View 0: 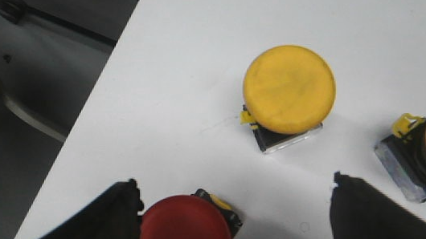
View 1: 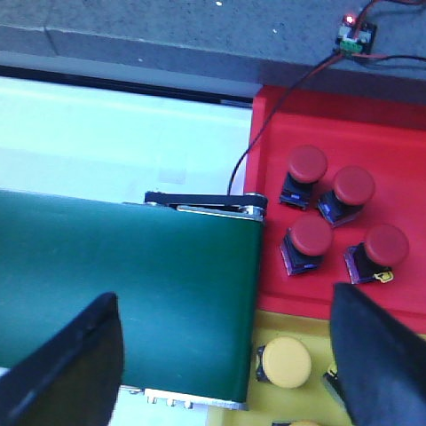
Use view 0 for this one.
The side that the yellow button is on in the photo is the right.
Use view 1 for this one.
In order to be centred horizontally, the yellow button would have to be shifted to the left.
